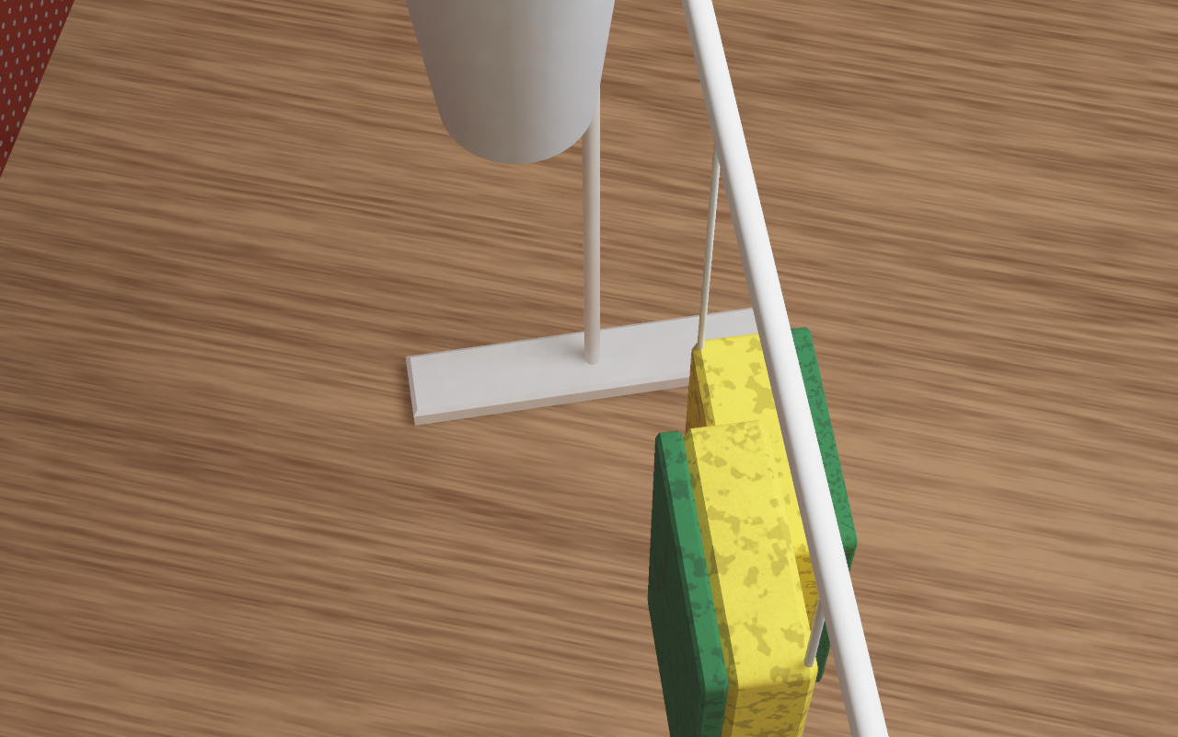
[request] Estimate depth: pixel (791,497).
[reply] 52.4 cm.
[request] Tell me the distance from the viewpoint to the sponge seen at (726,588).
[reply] 45.1 cm.
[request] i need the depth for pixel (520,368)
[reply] 91.2 cm.
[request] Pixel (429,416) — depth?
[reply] 90.5 cm.
